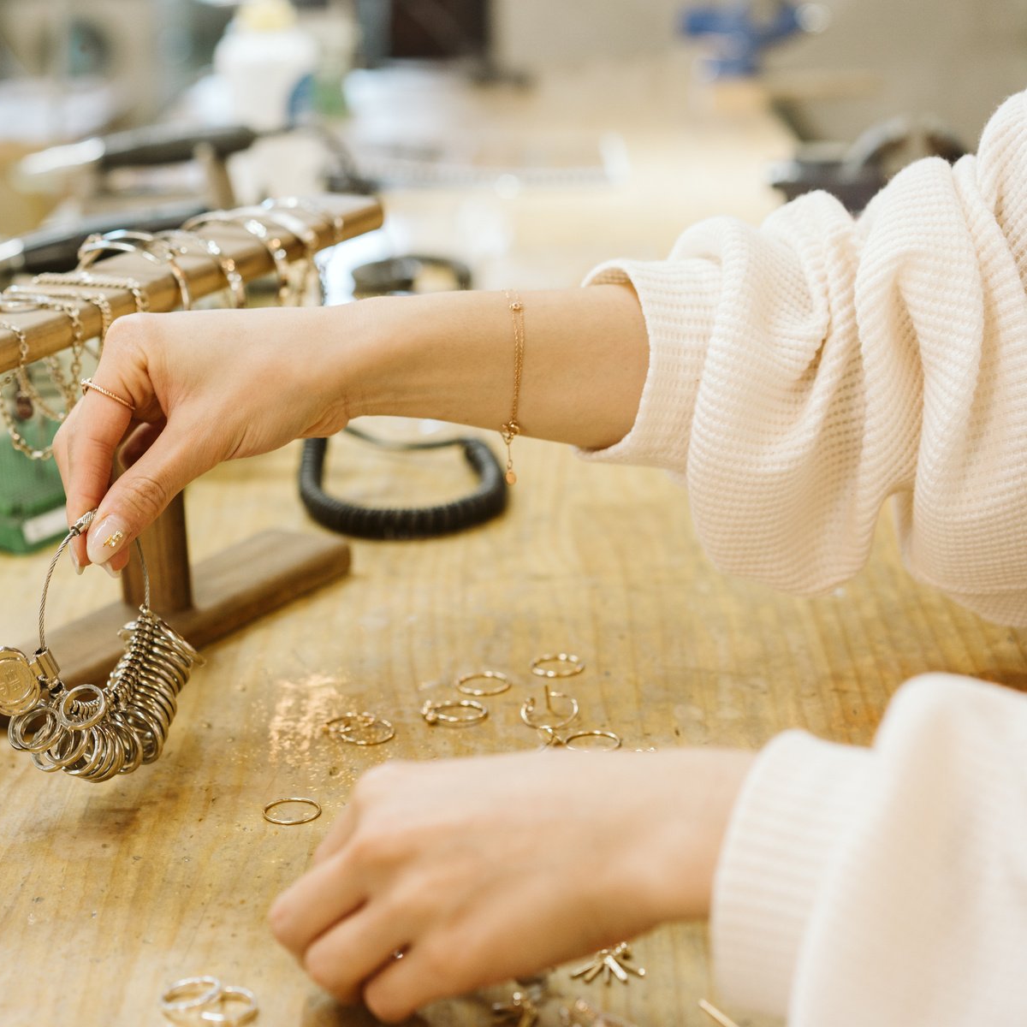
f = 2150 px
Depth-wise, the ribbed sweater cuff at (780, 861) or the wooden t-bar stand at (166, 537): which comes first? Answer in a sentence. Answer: When the ribbed sweater cuff at (780, 861) and the wooden t-bar stand at (166, 537) are compared by distance to the camera, the closer is the ribbed sweater cuff.
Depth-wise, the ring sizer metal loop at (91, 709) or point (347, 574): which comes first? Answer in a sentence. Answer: When the ring sizer metal loop at (91, 709) and point (347, 574) are compared by distance to the camera, the closer is the ring sizer metal loop at (91, 709).
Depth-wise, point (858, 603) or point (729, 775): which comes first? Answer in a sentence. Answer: When point (858, 603) and point (729, 775) are compared by distance to the camera, the closer is point (729, 775).
